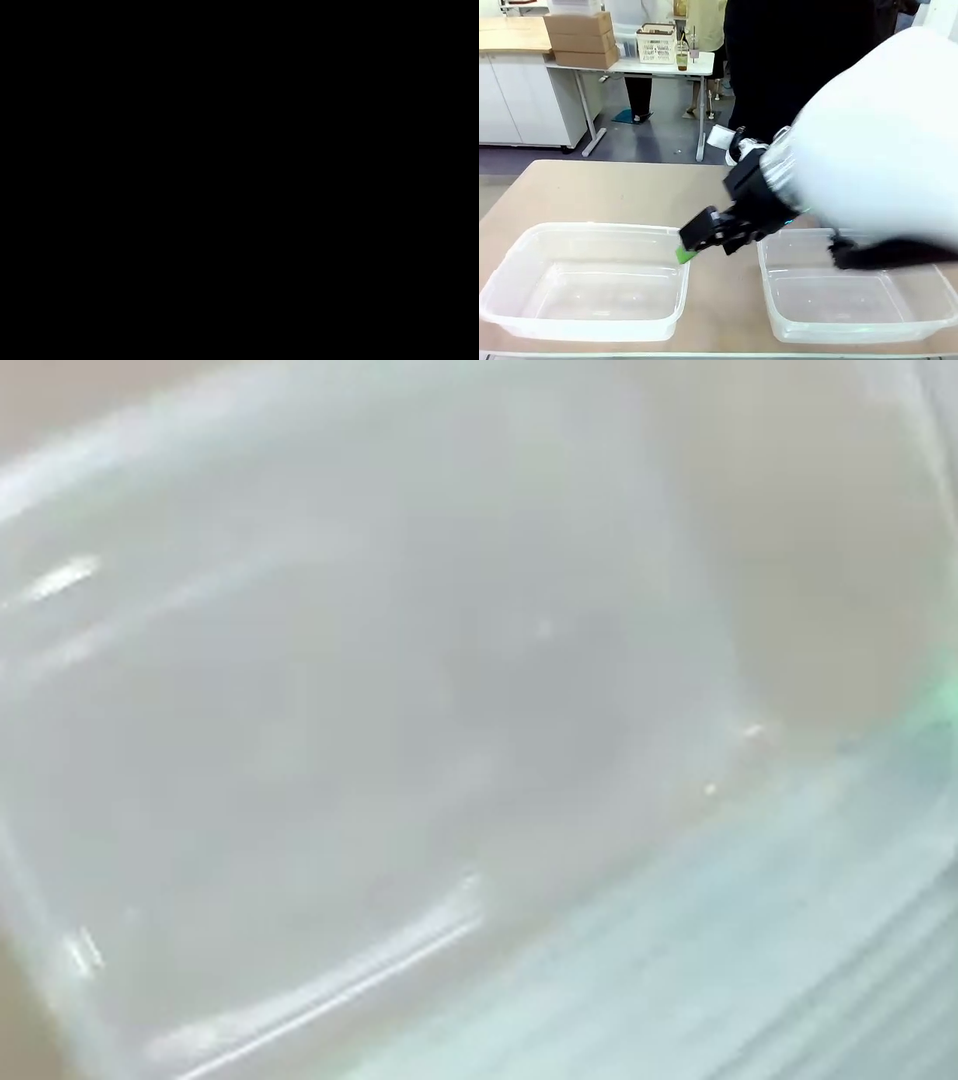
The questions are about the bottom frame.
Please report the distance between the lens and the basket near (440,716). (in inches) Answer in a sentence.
In camera coordinates, the basket near (440,716) has a depth of 16.7 inches.
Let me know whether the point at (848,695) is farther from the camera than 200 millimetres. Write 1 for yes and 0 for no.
1
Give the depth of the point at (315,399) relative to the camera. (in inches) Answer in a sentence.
The distance from the camera to the point at (315,399) is 15.9 inches.
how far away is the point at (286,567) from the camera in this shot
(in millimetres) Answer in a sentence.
Measured from the camera, the point at (286,567) is 395 millimetres away.
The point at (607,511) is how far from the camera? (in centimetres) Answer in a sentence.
Looking through the camera, the point at (607,511) is about 46.9 centimetres away.
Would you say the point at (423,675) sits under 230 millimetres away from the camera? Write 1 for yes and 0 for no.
0
